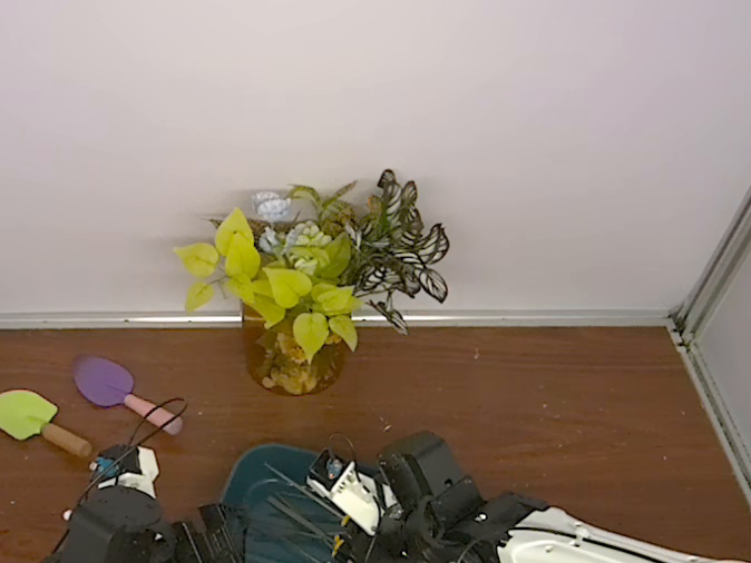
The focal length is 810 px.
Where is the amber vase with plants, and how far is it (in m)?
(306, 262), 1.038 m
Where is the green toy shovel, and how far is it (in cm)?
(26, 416), 112.6 cm
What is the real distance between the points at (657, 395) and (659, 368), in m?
0.05
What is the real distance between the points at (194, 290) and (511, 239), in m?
0.48
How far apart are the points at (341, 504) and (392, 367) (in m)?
0.40
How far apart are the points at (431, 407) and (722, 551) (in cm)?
39.9
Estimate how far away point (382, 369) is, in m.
1.17
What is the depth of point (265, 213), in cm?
97.6
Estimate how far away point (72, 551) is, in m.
0.61
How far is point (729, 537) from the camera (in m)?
1.01
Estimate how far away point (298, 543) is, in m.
0.98
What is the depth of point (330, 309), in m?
0.97
